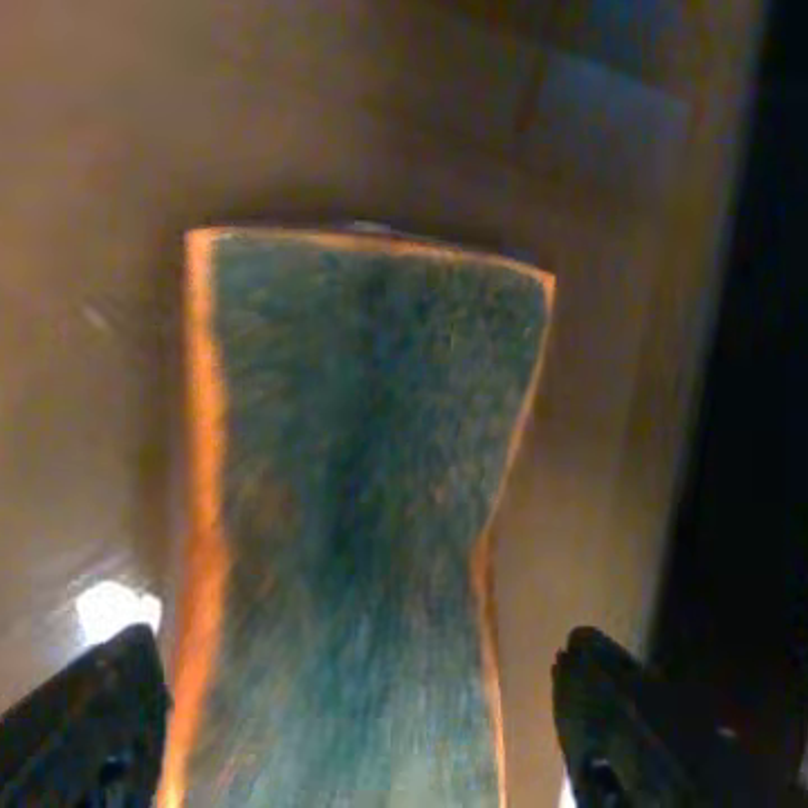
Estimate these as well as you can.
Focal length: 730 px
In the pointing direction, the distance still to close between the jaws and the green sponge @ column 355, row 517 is 1.0 centimeters.
